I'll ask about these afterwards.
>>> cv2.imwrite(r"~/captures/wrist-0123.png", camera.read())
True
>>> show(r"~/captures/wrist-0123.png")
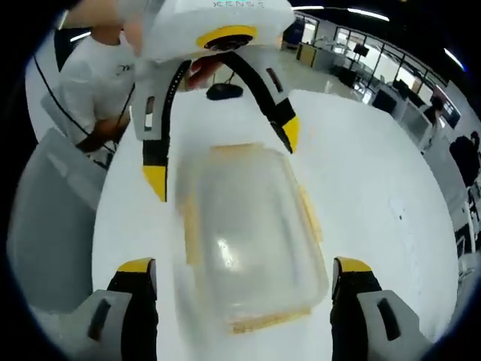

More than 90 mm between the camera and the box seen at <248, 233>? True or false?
true

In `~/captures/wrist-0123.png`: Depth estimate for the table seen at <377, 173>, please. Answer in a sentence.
I'd estimate 278 mm.

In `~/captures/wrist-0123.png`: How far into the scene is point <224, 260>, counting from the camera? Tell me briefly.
Close to 176 mm.

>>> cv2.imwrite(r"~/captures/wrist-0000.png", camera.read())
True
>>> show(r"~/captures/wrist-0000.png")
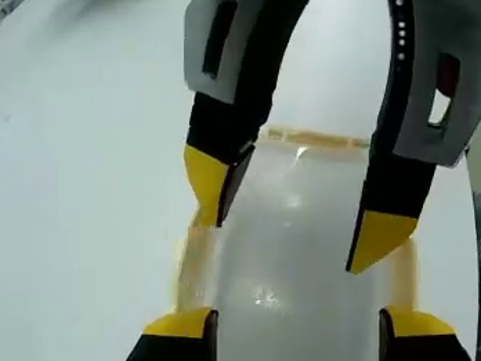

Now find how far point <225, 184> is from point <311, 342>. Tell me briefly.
About 137 mm.

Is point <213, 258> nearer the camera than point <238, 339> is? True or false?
false

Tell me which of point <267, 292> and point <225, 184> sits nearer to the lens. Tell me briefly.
point <225, 184>

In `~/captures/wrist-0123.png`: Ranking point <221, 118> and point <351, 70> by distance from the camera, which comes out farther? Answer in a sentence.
Point <351, 70> is farther.

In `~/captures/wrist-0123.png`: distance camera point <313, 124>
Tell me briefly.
343 mm or so.

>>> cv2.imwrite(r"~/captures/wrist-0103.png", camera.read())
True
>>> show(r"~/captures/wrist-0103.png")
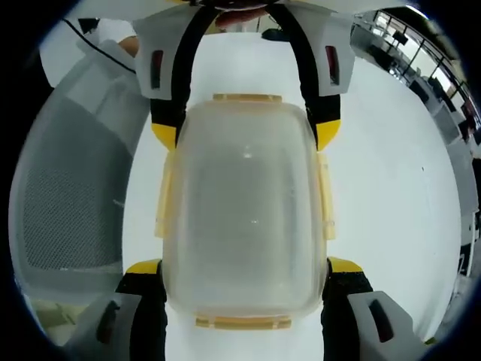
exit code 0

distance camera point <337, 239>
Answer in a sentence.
It's about 158 mm away.

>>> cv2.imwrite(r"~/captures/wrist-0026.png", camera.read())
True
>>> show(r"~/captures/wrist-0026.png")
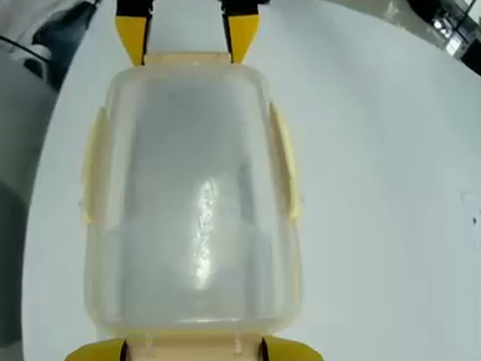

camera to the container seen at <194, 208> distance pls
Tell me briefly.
Estimated at 177 mm.

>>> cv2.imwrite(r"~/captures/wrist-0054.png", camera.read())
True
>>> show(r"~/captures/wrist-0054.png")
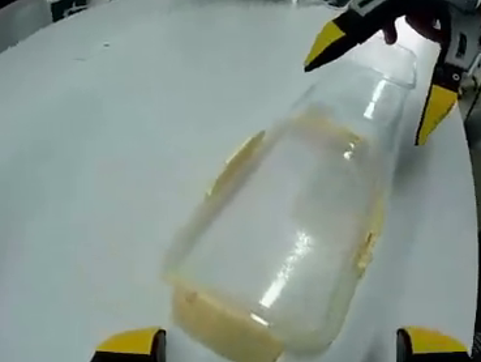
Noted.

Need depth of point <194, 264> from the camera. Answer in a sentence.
It's 160 mm away.

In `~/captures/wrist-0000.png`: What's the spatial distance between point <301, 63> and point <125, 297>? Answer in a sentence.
That's roughly 306 mm.

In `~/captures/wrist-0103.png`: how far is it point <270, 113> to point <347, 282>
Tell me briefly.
About 130 mm apart.

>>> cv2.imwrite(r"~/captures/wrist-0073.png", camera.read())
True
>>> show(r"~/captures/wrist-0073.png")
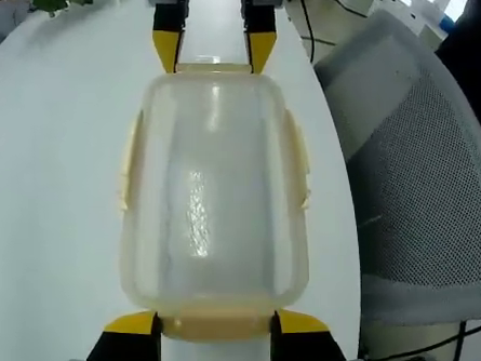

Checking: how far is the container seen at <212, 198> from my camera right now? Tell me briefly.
Approximately 176 mm.

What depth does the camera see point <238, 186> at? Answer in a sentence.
I'd say 181 mm.

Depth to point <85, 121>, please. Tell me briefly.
274 mm.

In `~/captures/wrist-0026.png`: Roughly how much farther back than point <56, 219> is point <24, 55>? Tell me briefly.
Approximately 214 mm.

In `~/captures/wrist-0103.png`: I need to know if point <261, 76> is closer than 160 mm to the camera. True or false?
false

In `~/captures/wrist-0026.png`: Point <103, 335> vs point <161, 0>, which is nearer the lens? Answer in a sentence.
That would be point <103, 335>.

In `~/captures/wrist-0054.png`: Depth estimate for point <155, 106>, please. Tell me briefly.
Estimated at 275 mm.

